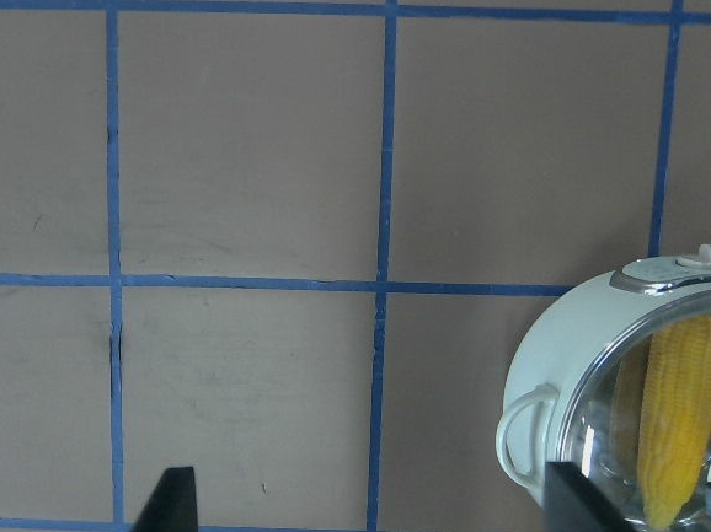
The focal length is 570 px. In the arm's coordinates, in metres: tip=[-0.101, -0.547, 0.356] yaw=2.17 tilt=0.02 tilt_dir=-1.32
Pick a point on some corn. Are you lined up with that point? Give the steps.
Corn: at (677, 395)
Spot straight below the gripper: (342, 298)
Gap right in the picture ≈ 0.251 m
Gap up in the picture ≈ -0.063 m
Picture right, in the arm's axes = (cos(yaw), sin(yaw)) = (cos(2.17), sin(2.17)) = (-0.564, 0.826)
Picture up, in the arm's axes = (-sin(yaw), cos(yaw)) = (-0.826, -0.564)
Move = gap right * picture right + gap up * picture up = 0.251 * (-0.564, 0.826) + (-0.063) * (-0.826, -0.564) = (-0.090, 0.243) m
New position = tip + move = (-0.101, -0.547) + (-0.090, 0.243) = (-0.191, -0.304) m
Distance to move = sqrt((-0.090)^2 + 0.243^2) = 0.259 m
Lined up (within 0.02 m)? 0.259 >= 0.02, so no
